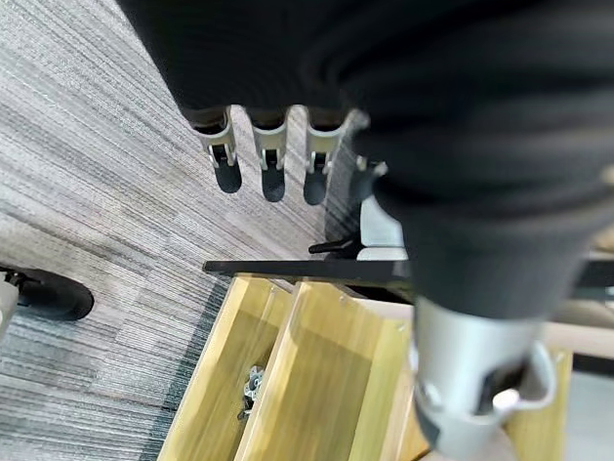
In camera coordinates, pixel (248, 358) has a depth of 532 mm.
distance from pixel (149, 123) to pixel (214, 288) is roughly 332 mm
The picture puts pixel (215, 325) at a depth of 534 mm.
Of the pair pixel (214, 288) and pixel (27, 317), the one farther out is pixel (214, 288).
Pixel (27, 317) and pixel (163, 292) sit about 186 mm from each other.
